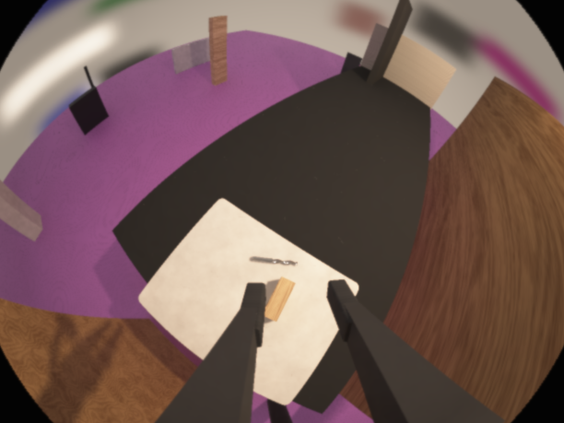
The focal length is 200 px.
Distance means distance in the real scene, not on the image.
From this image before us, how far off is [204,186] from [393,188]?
540mm

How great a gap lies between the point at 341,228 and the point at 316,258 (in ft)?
0.324

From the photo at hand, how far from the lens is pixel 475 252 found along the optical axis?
1.397 ft

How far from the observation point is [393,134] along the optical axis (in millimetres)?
685

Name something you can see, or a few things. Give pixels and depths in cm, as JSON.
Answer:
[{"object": "block", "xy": [278, 299], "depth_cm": 32.0}]

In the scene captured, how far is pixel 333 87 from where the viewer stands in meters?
0.803

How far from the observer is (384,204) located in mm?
495

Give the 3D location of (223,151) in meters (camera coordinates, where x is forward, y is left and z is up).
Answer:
(0.503, 0.161, 0.164)

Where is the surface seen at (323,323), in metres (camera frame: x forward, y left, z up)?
(0.336, -0.082, -0.220)

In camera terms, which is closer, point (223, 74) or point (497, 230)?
point (497, 230)

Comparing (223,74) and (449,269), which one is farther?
(223,74)

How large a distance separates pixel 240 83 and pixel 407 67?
178.2 centimetres

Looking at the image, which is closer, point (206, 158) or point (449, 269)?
point (206, 158)

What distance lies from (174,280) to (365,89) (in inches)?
46.73

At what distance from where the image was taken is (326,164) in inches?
20.86

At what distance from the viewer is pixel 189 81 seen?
74.24 inches

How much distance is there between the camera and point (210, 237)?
38.8 centimetres

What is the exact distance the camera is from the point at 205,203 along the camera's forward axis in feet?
1.390
